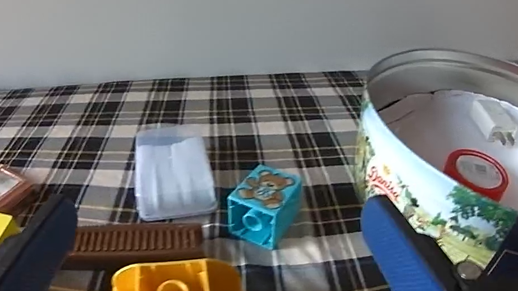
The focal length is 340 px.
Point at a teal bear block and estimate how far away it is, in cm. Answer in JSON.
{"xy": [265, 211], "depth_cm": 18.0}
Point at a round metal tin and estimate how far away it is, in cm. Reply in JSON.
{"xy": [425, 194], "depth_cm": 15.2}
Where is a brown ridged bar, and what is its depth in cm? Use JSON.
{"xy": [138, 241], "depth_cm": 18.3}
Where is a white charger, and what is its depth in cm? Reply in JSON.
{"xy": [495, 124], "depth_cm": 24.2}
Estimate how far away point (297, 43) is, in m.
0.403
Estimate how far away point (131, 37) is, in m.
0.396
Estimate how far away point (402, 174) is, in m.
0.167
